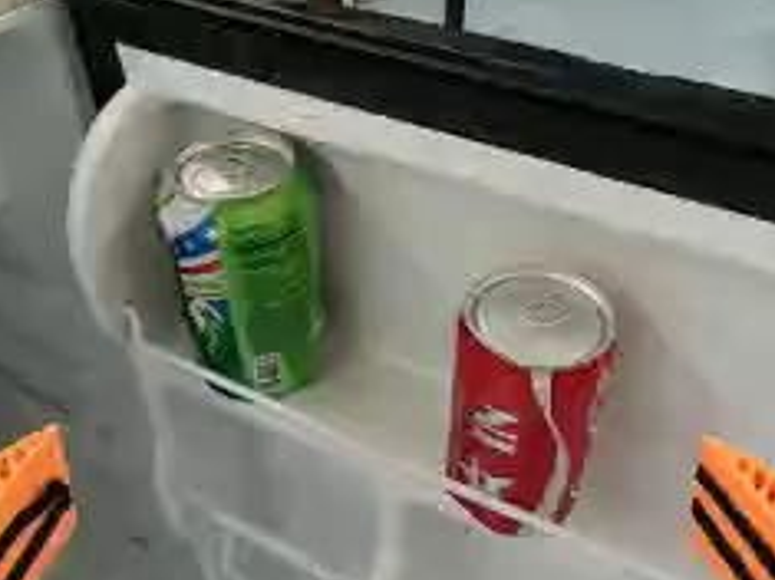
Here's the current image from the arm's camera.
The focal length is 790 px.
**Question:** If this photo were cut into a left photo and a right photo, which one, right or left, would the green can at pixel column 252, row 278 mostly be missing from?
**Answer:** Right

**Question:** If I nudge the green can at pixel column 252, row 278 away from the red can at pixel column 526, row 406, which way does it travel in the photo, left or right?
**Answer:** Left

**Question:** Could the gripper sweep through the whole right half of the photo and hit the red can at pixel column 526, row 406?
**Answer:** Yes

